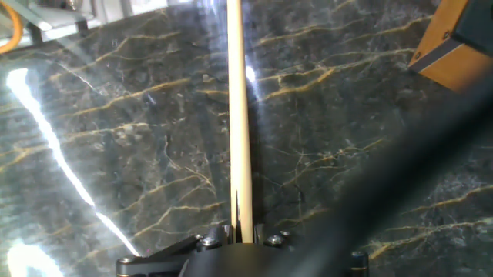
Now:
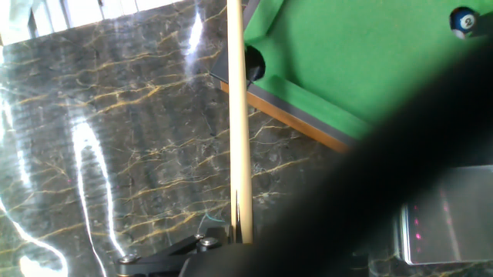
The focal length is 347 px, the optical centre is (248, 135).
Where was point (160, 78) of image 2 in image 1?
[334, 58]
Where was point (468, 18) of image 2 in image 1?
out of view
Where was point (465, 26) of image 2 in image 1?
out of view
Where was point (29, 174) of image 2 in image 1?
[165, 183]
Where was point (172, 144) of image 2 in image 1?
[352, 146]
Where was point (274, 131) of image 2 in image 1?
out of view
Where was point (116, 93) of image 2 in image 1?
[278, 77]
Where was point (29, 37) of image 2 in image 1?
[166, 4]
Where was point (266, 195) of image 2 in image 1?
[489, 220]
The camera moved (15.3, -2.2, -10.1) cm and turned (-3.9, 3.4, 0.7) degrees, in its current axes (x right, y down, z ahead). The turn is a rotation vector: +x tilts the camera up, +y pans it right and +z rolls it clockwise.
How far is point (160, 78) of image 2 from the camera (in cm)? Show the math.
Same point in image 1: (334, 58)
Lens distortion: small
With the camera's turn undone = (334, 58) rotated by (3.9, -3.4, -0.7) degrees = (313, 33)
Disparity in x = 313 - 160 = 153 px
Pixels from centre = 313 - 248 = 65 px
Depth = (focal length * move right - pixels from centre * move ahead) / disparity = (347 * 15.3 - 65 * (-10.1)) / 153 = (5309.1 - (-656.5)) / 153 = 5965.6 / 153 = 39.0 cm
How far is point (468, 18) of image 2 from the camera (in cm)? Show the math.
Same point in image 1: out of view, so can't triangulate
Depth: about 36.7 cm
